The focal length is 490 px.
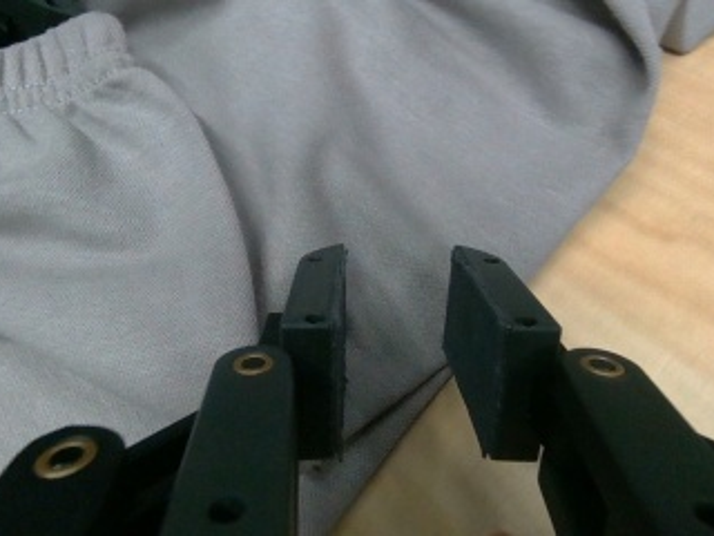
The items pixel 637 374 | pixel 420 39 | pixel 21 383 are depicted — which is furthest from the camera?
pixel 420 39

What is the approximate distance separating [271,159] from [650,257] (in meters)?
0.103

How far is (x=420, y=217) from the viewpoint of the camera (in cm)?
11.6

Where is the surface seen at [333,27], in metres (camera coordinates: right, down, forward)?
(-0.008, -0.080, 0.161)

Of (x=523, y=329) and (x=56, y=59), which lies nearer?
(x=523, y=329)

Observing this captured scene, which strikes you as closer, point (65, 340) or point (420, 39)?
point (65, 340)

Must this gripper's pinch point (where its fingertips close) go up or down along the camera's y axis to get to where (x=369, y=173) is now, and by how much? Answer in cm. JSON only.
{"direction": "up", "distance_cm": 3.1}

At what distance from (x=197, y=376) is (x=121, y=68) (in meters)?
0.105

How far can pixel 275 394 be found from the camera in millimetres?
62

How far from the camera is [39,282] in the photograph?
107 mm

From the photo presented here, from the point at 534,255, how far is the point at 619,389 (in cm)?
5.1

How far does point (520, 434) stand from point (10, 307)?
105 mm

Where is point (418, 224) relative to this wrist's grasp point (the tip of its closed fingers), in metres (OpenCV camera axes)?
(0.007, -0.017, 0.002)

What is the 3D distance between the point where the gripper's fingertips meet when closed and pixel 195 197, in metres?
0.053

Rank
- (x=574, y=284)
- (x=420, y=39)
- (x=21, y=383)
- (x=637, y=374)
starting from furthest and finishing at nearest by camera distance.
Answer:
(x=420, y=39) > (x=574, y=284) > (x=21, y=383) > (x=637, y=374)

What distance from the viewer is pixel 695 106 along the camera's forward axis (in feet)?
0.487

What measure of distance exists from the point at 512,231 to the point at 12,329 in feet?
0.363

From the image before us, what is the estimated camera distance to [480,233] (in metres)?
0.112

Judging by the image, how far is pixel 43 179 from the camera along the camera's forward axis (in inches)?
4.93

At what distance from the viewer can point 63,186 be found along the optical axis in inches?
4.89

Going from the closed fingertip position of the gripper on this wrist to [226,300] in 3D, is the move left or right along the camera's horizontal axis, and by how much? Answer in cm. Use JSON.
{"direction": "left", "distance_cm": 3.5}

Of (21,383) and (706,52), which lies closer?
(21,383)

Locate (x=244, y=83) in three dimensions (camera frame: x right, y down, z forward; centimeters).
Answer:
(-3.5, -5.6, 14.8)

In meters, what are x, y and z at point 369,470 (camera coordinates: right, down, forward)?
(0.002, 0.037, 0.088)

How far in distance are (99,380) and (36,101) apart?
0.096m

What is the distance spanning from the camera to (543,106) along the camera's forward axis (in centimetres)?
13.5

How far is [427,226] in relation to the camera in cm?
11.4
